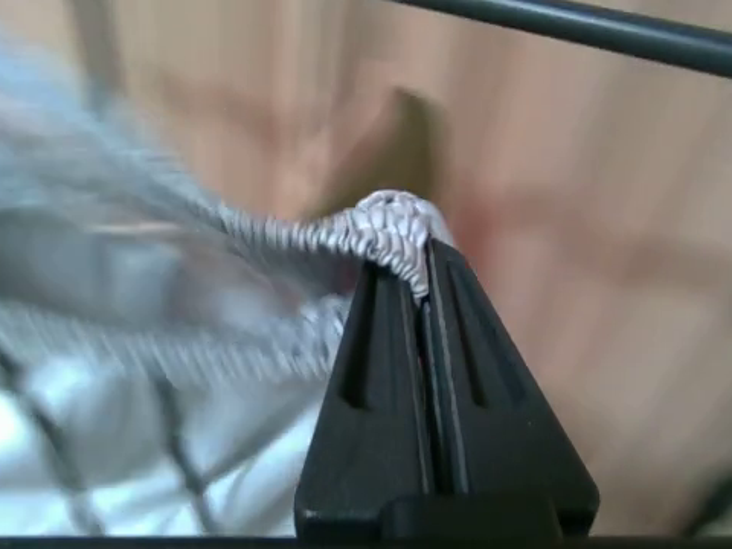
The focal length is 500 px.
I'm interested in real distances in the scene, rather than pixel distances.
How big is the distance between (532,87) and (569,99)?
0.123ft

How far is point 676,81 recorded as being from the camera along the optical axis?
431 millimetres

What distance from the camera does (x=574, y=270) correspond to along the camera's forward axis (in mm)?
585

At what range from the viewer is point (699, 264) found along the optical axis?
515mm

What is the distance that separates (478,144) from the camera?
54.9 centimetres

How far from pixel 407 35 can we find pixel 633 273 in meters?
0.360

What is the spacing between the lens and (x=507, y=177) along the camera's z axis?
55.7cm

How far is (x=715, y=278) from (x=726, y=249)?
0.123ft

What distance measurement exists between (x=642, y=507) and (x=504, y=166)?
0.608 meters

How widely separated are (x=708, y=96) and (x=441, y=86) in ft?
0.810

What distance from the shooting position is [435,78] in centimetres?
52.7

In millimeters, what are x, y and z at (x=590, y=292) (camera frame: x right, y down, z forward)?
(271, 21, 590)

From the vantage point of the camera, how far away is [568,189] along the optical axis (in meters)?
0.532

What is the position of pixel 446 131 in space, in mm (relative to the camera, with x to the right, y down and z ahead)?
(91, -160, 558)

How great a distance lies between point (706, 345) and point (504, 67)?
392 mm

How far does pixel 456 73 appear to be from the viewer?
0.515 m

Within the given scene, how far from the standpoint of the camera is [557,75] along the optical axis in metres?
0.472

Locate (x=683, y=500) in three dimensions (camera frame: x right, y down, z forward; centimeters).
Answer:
(47.6, 33.9, 72.7)
